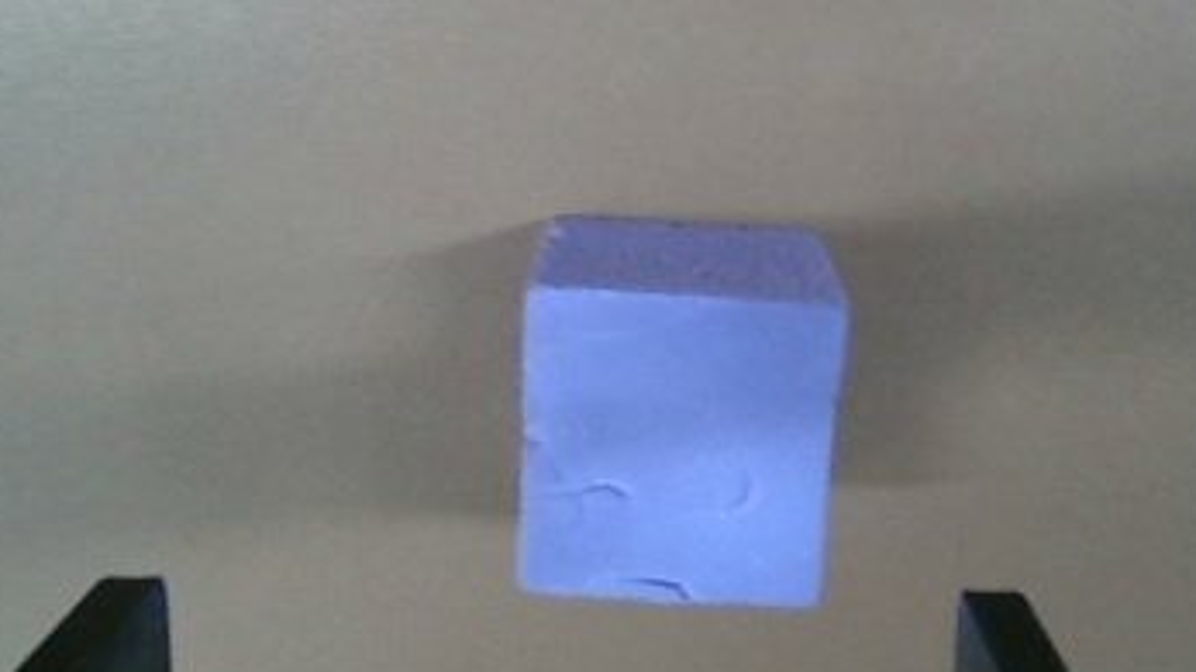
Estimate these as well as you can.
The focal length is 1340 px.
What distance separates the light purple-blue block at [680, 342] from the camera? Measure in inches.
9.6

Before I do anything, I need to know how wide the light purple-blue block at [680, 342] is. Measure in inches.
2.2

